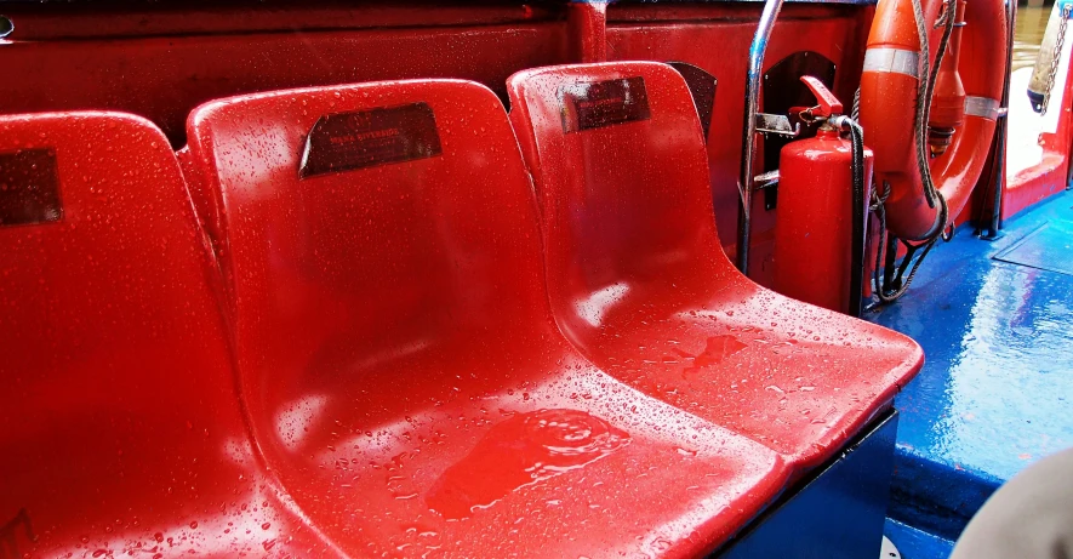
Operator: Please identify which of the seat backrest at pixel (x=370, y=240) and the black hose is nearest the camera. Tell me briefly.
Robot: Going with the seat backrest.
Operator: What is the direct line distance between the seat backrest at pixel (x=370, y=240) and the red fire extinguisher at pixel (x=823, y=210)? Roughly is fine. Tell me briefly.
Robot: roughly 0.8 meters
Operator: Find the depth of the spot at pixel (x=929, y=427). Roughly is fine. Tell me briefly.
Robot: Roughly 1.6 meters.
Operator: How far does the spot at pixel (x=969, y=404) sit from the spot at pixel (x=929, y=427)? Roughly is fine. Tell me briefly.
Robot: Roughly 0.1 meters.
